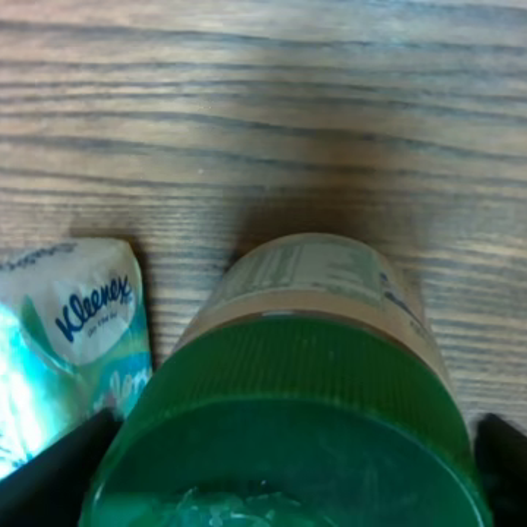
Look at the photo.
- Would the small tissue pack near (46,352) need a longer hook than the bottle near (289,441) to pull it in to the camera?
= yes
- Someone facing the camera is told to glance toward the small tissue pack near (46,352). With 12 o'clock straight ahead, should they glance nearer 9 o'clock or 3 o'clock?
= 3 o'clock
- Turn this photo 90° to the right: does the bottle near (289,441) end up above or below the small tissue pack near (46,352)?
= below
